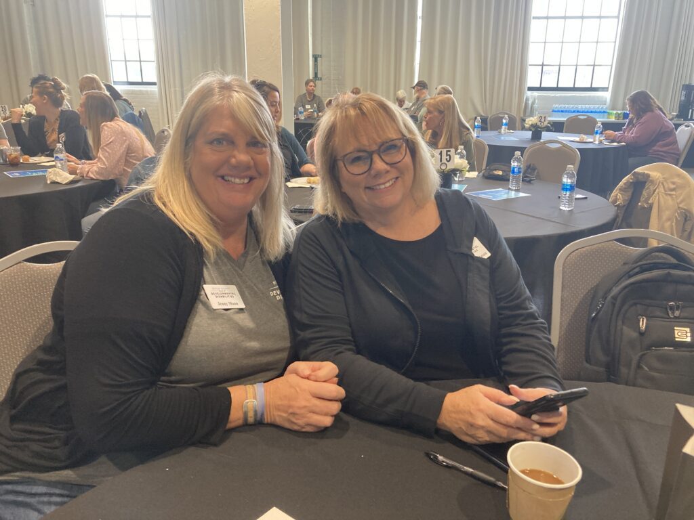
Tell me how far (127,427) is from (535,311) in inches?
39.7

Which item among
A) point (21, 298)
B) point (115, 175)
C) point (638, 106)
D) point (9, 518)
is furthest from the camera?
point (638, 106)

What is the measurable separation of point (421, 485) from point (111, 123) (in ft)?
12.3

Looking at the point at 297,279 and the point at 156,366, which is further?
the point at 297,279

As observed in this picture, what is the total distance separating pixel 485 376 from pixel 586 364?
318mm

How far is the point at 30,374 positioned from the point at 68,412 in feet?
0.40

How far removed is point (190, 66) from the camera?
9375 mm

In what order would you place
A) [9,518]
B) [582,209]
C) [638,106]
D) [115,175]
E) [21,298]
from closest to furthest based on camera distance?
1. [9,518]
2. [21,298]
3. [582,209]
4. [115,175]
5. [638,106]

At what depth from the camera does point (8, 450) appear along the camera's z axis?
41.1 inches

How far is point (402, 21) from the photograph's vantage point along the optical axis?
9.05 metres

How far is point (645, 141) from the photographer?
5645 millimetres

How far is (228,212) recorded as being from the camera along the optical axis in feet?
4.04

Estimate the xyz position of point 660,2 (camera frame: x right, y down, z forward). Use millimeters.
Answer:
(5307, -4366, 8492)

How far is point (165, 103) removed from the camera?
378 inches

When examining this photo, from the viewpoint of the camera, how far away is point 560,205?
9.07 feet

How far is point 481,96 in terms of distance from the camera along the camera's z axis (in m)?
9.30

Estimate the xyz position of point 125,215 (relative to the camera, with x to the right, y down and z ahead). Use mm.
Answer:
(-464, -93, 1052)

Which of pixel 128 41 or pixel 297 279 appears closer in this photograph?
pixel 297 279

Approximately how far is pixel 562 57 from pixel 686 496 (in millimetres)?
10337

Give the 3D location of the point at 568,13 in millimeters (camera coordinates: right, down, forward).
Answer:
(4035, -4478, 9117)

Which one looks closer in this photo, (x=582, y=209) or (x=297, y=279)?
(x=297, y=279)

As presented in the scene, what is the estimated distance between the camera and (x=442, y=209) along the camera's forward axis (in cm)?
140

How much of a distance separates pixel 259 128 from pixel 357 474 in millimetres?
827
